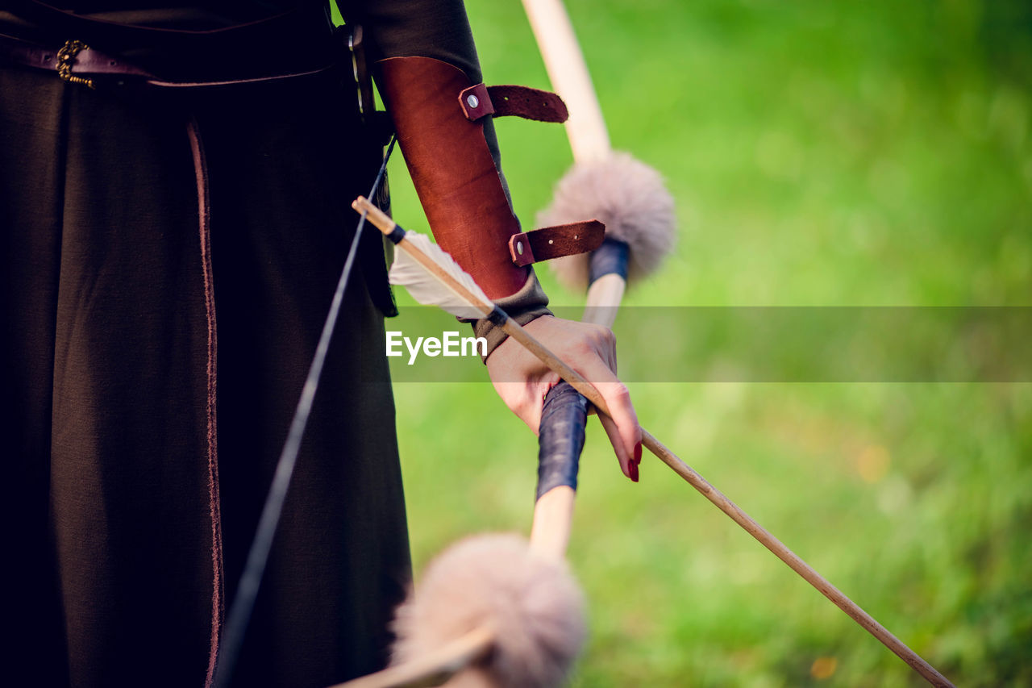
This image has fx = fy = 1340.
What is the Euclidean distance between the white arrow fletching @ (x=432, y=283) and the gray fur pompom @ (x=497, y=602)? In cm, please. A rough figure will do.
29
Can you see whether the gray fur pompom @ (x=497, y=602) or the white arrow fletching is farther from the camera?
white arrow fletching
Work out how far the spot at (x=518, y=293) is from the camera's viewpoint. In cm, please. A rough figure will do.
113
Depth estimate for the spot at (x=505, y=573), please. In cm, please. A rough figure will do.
87
